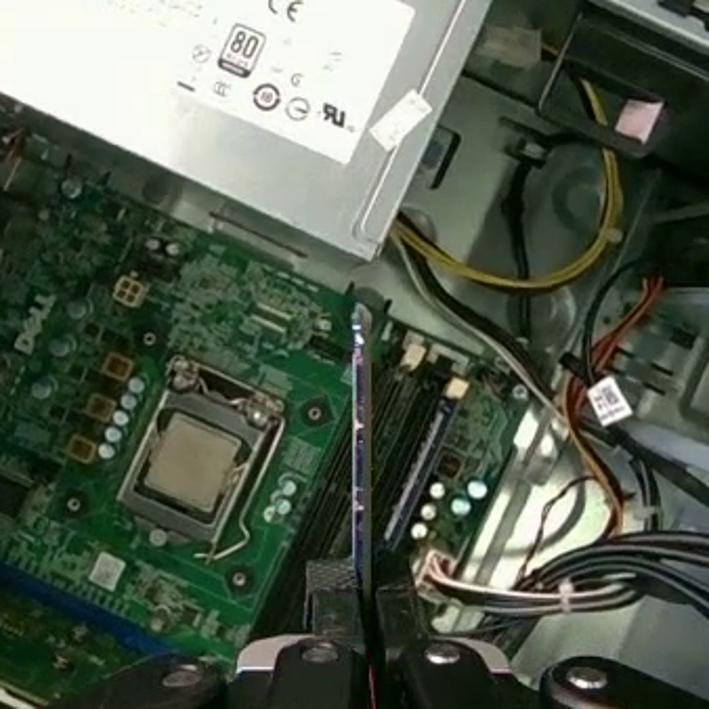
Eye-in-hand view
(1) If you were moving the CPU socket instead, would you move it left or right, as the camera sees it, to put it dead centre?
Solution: Right.
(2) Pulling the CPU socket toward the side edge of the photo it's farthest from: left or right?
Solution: Right.
